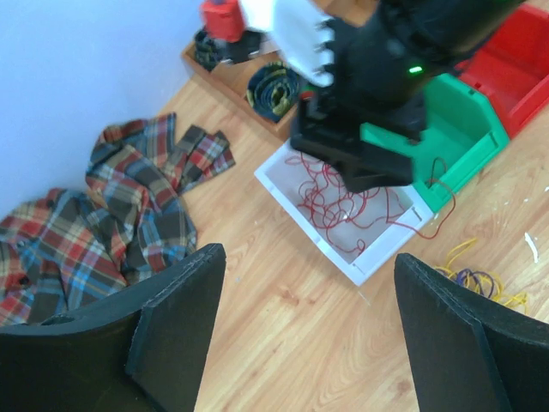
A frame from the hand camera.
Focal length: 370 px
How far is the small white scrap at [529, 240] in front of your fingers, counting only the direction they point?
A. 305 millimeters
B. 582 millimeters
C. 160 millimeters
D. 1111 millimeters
C
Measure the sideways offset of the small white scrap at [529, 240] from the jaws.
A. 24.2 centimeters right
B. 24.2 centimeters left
A
